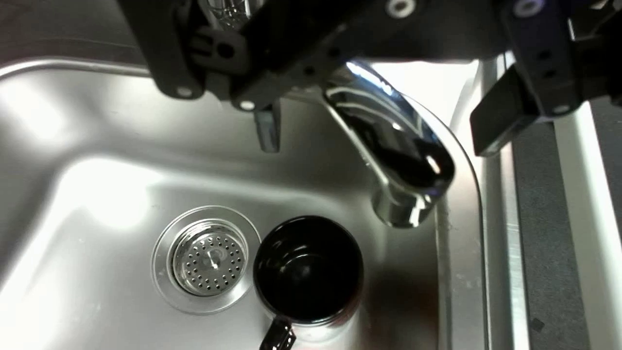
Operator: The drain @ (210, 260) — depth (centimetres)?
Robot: 36.9
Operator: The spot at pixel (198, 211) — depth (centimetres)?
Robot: 38.6
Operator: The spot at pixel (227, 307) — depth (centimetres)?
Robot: 35.4
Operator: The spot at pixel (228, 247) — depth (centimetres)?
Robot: 37.4
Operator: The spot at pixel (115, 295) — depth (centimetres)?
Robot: 35.2
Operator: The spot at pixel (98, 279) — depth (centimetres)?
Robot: 35.7
